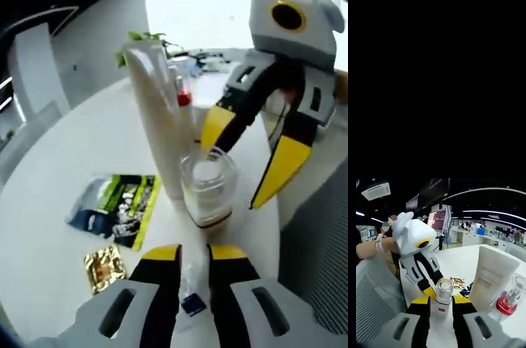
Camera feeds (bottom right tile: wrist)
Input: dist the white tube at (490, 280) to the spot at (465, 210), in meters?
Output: 5.72
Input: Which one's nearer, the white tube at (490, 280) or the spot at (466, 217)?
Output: white tube at (490, 280)
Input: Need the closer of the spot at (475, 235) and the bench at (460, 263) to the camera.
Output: bench at (460, 263)
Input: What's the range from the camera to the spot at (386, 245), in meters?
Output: 0.17
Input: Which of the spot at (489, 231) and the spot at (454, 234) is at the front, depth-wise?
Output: spot at (454, 234)
